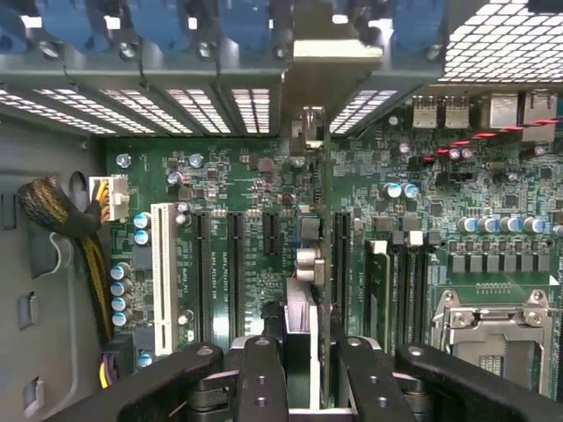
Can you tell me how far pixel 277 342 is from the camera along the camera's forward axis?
11.3 centimetres

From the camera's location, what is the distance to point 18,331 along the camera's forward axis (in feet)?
0.458

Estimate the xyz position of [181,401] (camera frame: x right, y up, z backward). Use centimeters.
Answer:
(-2.7, -5.1, -9.3)

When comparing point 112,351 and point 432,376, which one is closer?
point 432,376

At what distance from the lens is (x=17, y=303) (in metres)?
0.139

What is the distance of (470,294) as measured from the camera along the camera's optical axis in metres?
0.210

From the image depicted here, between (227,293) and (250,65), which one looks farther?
(227,293)

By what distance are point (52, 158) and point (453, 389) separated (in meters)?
0.182

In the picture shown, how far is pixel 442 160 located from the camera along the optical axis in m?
0.202

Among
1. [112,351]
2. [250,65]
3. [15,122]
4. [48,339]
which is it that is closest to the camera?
[250,65]

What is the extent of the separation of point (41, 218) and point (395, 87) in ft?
0.447

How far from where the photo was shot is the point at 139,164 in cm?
19.9

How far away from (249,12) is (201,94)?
0.039 metres

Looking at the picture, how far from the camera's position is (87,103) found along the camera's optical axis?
12.2 centimetres

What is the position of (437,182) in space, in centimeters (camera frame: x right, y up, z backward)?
(9.3, 1.9, -20.4)

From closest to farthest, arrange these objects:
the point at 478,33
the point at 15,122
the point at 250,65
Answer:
the point at 250,65, the point at 478,33, the point at 15,122

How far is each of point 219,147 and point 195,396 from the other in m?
0.139

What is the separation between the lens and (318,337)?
0.119 meters

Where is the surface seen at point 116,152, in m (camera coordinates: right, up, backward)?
(-0.095, 0.036, -0.199)

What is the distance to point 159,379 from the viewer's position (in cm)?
8.7

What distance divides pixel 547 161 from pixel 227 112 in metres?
0.194

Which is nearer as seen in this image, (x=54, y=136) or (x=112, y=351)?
(x=54, y=136)

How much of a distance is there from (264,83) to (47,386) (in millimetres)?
165
